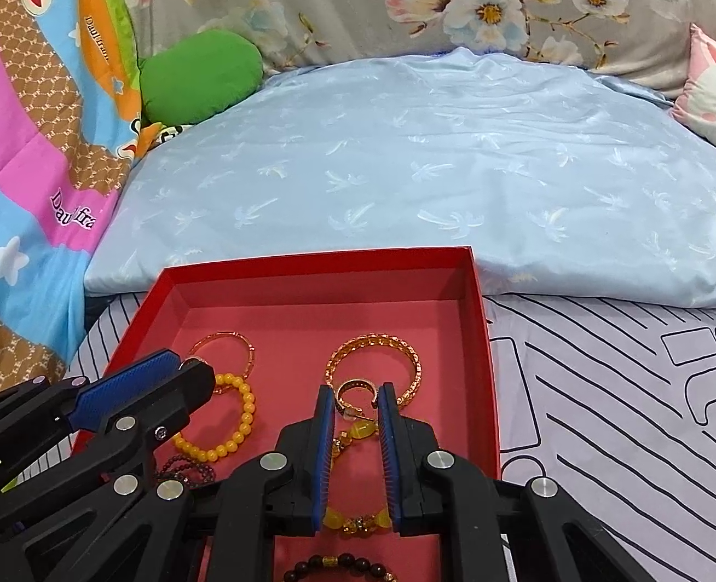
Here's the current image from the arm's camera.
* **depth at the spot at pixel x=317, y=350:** 22.7 centimetres
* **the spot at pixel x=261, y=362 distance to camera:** 22.8 centimetres
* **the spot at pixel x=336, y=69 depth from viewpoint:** 74.3 centimetres
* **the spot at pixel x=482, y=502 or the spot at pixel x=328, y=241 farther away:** the spot at pixel x=328, y=241
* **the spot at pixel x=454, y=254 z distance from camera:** 21.0 centimetres
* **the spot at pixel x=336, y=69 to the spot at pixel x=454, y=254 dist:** 77.4 centimetres
